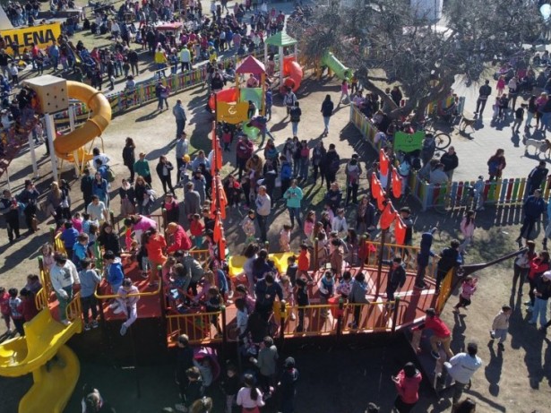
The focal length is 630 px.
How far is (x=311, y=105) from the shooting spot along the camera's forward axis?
28704 millimetres

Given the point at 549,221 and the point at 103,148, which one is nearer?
the point at 549,221

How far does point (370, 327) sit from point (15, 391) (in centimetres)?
673

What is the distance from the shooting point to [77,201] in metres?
18.9

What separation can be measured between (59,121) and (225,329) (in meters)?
15.3

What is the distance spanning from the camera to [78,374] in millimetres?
11581

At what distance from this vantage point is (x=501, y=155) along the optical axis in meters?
19.2

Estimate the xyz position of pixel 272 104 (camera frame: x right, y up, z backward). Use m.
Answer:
(-0.12, 4.55, -28.07)

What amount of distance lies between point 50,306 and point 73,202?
7513 millimetres

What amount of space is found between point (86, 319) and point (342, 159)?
1286 centimetres

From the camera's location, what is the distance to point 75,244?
13213 millimetres

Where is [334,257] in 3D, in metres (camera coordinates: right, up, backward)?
(1.24, -1.07, -13.28)

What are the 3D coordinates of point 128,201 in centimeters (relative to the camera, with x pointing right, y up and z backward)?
(-392, 14, -1672)

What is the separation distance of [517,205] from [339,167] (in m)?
5.38

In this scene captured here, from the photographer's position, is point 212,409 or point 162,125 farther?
point 162,125

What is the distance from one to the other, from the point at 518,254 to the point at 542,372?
117 inches

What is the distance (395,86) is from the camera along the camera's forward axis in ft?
86.7

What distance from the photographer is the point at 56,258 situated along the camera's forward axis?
10958 millimetres

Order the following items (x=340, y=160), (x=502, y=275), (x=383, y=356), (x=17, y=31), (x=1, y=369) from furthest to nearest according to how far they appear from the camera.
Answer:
(x=17, y=31) → (x=340, y=160) → (x=502, y=275) → (x=383, y=356) → (x=1, y=369)

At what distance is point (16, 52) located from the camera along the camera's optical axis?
103 feet

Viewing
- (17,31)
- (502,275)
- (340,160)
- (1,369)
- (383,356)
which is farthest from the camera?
(17,31)

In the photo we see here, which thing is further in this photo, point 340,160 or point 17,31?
point 17,31

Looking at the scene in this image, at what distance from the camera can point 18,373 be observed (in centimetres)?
1072
